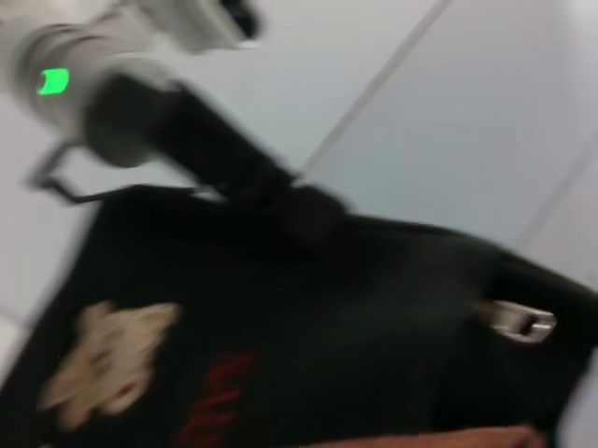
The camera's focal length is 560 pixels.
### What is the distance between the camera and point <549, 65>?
0.673 m.

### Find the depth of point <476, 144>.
0.677 m.

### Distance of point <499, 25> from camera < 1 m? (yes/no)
Yes.

